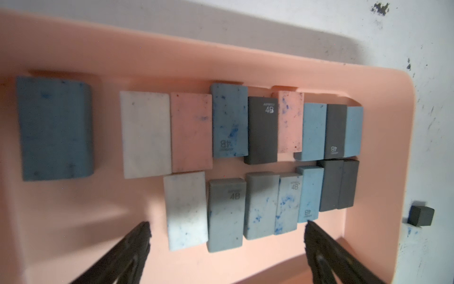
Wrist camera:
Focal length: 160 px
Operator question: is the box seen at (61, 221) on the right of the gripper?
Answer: No
